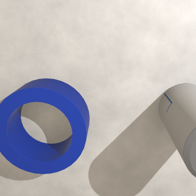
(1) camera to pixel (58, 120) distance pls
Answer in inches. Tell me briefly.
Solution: Roughly 13.1in from the viewpoint.
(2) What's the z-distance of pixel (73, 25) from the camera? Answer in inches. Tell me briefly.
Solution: The camera is 11.7in from pixel (73, 25).
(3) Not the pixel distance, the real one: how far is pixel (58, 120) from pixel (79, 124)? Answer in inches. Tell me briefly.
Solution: 2.4in
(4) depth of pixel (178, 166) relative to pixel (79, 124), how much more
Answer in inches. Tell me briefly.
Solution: 2.5in.
